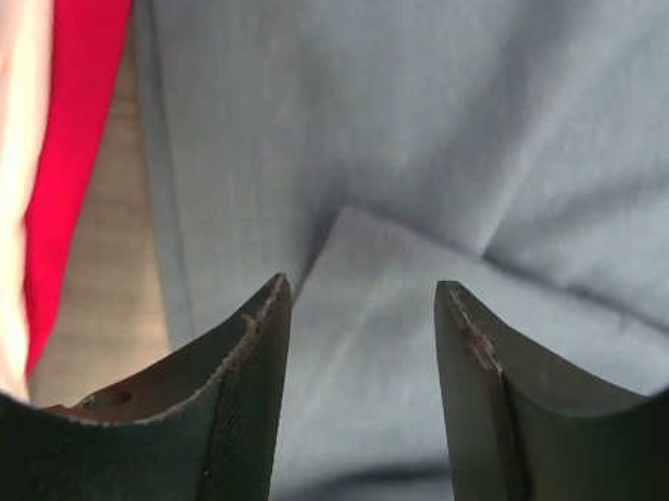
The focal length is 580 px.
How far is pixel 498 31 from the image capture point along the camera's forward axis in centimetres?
16.2

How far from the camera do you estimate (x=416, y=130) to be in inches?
6.67

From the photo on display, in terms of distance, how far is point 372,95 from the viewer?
16.5cm

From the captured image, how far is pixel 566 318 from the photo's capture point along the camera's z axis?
19.8 cm

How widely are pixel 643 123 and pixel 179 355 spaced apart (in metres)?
0.16

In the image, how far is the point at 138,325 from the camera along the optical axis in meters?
0.18

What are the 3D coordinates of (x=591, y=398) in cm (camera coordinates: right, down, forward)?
(3.2, 1.9, 7.1)

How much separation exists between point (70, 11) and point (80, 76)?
0.051 feet

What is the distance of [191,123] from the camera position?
16.2cm

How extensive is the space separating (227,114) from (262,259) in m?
0.04

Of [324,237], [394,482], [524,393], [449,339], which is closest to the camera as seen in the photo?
[524,393]

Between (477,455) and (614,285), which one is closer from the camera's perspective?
(477,455)

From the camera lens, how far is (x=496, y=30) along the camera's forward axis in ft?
0.53

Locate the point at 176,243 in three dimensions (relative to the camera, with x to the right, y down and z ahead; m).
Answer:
(-0.046, -0.002, 0.175)

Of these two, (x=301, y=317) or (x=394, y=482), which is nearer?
(x=301, y=317)

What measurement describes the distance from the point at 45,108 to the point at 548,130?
140 millimetres

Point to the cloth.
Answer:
(364, 350)

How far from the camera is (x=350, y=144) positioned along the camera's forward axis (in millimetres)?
169
